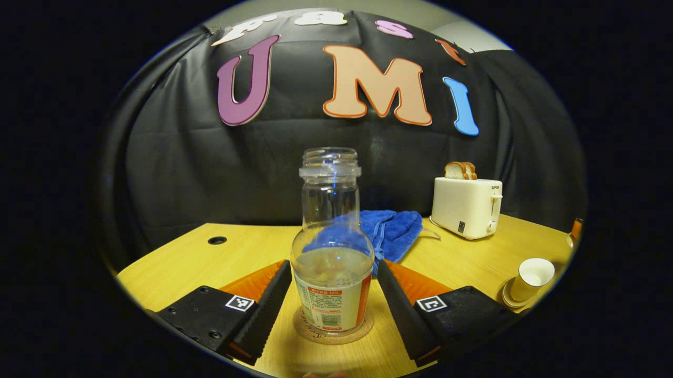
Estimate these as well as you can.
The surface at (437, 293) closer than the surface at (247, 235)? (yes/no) yes
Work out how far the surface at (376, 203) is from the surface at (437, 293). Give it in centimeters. 39.7 cm
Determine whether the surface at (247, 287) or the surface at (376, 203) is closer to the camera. the surface at (247, 287)
